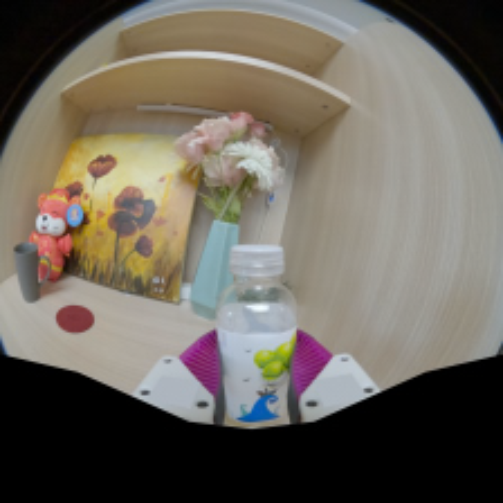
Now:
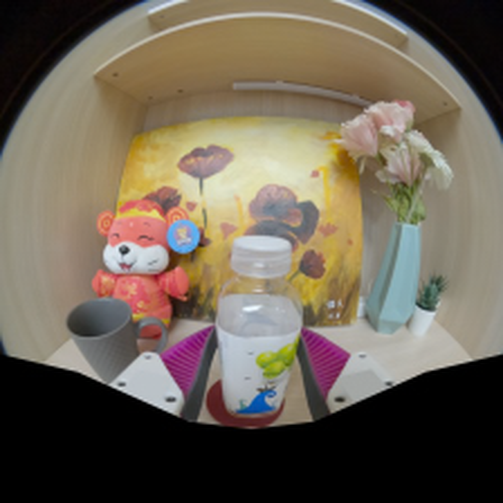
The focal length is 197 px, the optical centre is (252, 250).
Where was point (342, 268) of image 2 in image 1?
[166, 252]
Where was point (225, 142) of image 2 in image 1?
[116, 153]
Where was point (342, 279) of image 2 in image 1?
[165, 261]
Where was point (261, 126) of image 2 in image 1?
[141, 142]
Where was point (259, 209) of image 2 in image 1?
[119, 203]
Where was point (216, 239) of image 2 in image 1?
[93, 220]
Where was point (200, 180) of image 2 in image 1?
[95, 179]
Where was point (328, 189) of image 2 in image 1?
[168, 191]
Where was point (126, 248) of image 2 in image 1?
[46, 217]
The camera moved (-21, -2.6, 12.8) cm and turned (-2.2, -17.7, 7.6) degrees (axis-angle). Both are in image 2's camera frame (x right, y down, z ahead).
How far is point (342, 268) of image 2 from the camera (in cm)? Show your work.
Match in image 1: (166, 252)
Lens distortion: too large to triangulate
Estimated depth ≈ 31.3 cm
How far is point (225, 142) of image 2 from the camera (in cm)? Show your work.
Match in image 1: (116, 153)
Lens distortion: too large to triangulate
Estimated depth ≈ 33.0 cm
